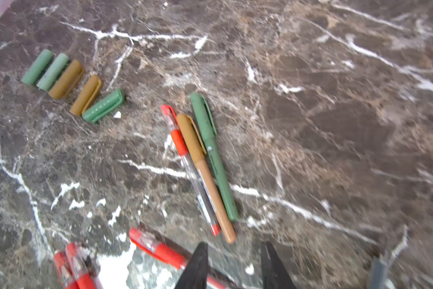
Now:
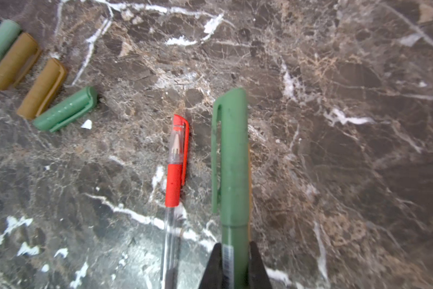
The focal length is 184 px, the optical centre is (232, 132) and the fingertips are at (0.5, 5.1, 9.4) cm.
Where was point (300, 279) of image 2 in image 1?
[265, 192]
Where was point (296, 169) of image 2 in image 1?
[259, 124]
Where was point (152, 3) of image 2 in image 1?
[160, 33]
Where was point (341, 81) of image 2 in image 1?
[283, 67]
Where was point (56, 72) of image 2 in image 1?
[96, 83]
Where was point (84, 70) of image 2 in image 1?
[114, 81]
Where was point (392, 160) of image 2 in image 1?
[318, 110]
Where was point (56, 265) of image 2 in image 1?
[97, 212]
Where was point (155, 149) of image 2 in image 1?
[165, 124]
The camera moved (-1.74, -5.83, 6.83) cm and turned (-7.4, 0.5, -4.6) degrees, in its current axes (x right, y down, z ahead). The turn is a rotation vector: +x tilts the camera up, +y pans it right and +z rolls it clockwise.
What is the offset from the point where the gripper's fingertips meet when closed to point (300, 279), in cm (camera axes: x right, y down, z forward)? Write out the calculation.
Same point in image 1: (265, 192)
Lens distortion: small
Without the rotation = (265, 192) rotated by (7.4, -0.5, 4.6) degrees = (258, 169)
Disparity in y = 169 - 279 = -110 px
Pixels from centre = 169 - 132 = 37 px
Depth = (focal length * move down - pixels from centre * move ahead) / disparity = (184 * (-5.83) - 37 * 6.83) / (-110) = (-1072.72 - 252.71) / (-110) = -1325.43 / (-110) = 12.0 cm
Right of the camera ≈ 4.4 cm
Down from the camera ≈ 8.9 cm
Offset = (right, down, depth) - fingertips = (4.4, 8.9, 12.0) - (0.5, 5.1, 9.4) = (3.9, 3.8, 2.6) cm
Between the fingers? no
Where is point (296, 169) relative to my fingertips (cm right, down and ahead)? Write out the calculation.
Same point in image 1: (259, 124)
Lens distortion: small
Without the rotation = (259, 124) rotated by (7.4, -0.5, 4.6) degrees = (259, 102)
Disparity in y = 102 - 169 = -67 px
Pixels from centre = 102 - 132 = -30 px
Depth = (focal length * move down - pixels from centre * move ahead) / disparity = (184 * (-5.83) - (-30) * 6.83) / (-67) = (-1072.72 - (-204.9)) / (-67) = -867.82 / (-67) = 13.0 cm
Right of the camera = (x - centre x) * depth / focal length = (296 - 232) * 13.0 / 184 = 4.5 cm
Down from the camera = (y - centre y) * depth / focal length = (169 - 132) * 13.0 / 184 = 2.6 cm
Offset = (right, down, depth) - fingertips = (4.5, 2.6, 13.0) - (0.5, 5.1, 9.4) = (4.0, -2.5, 3.6) cm
Between the fingers? no
